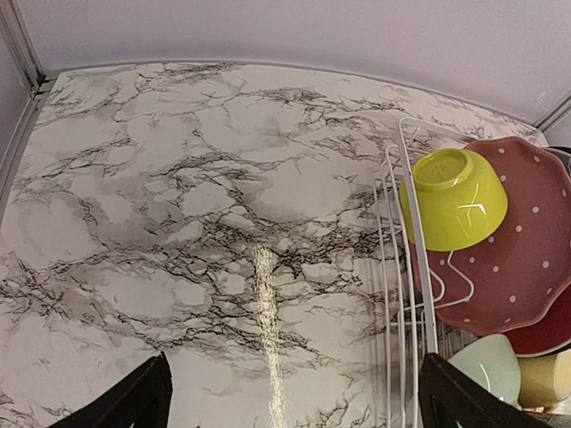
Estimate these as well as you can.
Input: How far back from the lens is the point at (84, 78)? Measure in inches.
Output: 14 in from the camera.
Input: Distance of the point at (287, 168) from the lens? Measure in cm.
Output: That's 36 cm.
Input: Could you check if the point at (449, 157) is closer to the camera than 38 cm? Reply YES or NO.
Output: YES
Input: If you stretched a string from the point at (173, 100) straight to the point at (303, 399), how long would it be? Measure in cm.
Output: Estimated: 39 cm.
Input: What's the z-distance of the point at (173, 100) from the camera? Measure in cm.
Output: 37 cm from the camera.
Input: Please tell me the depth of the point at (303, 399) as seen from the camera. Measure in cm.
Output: I'd say 25 cm.
